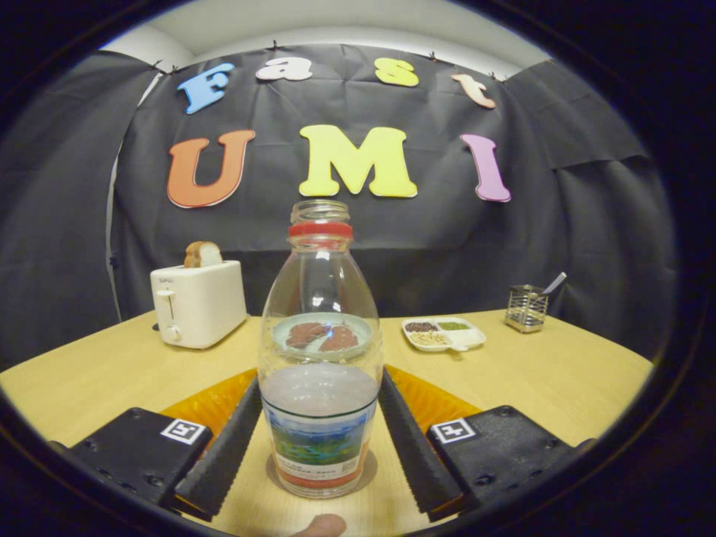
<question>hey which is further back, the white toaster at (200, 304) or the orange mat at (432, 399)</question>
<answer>the white toaster</answer>
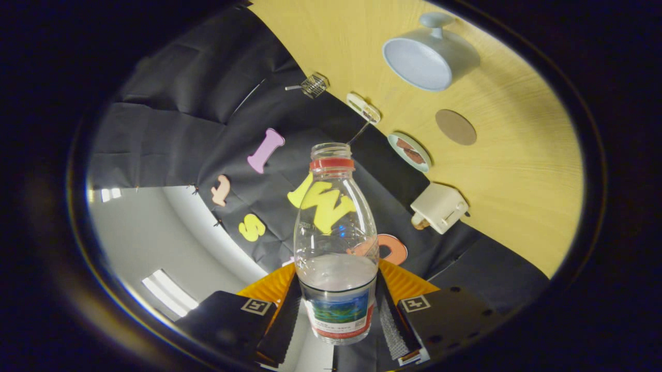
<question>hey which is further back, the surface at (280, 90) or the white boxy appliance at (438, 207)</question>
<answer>the surface at (280, 90)</answer>
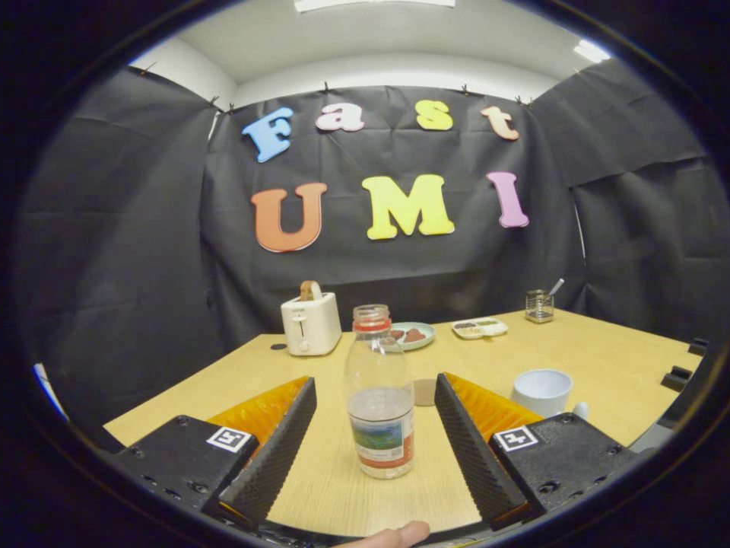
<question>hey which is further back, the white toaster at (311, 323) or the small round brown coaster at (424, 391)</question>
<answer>the white toaster</answer>
